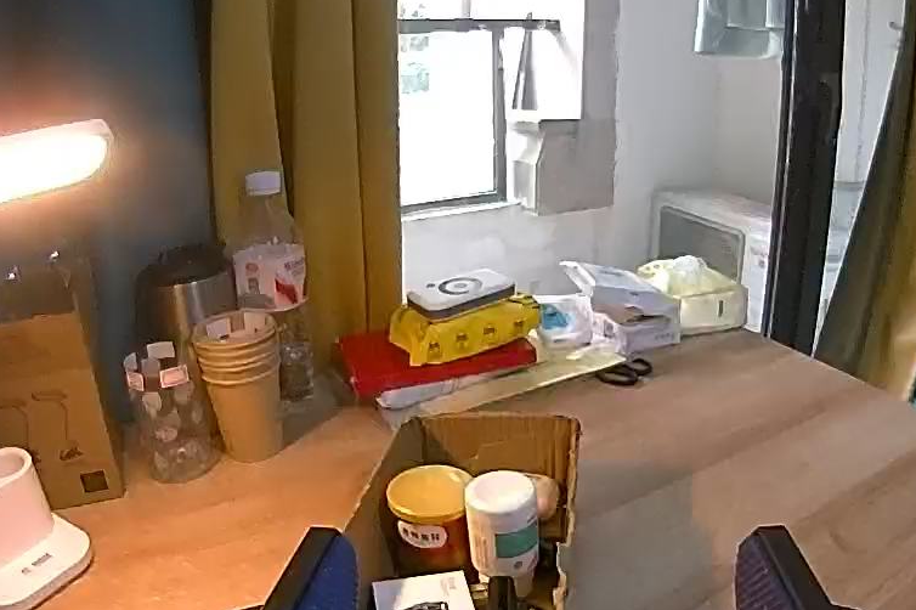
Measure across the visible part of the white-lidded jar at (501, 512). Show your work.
Real size ≈ 6.4 cm
Edge pixels: (499, 470), (504, 576)
Apparent size = √((504 − 499)² + (576 − 470)²) = 106 px
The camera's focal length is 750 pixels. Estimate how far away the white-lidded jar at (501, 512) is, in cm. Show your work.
Distance = focal length × real size / apparent size = 750 × 6.4 / 106 = 45.3 cm
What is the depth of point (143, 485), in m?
0.56
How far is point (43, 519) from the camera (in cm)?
46.1
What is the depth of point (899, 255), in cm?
120.1
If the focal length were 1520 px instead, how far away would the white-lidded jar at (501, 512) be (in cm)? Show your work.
Distance = focal length × real size / apparent size = 1520 × 6.4 / 106 = 91.8 cm
